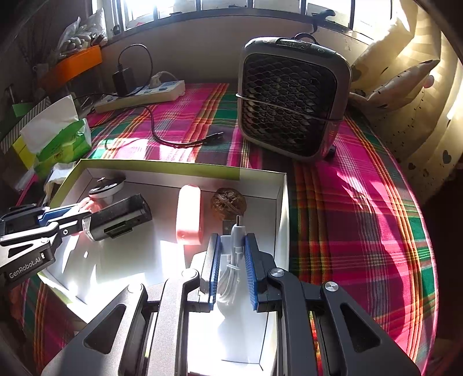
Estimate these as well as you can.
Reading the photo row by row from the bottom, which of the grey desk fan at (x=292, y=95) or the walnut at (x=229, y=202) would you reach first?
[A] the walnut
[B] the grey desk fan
A

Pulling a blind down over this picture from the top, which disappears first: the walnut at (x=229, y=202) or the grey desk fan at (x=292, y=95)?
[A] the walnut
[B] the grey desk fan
B

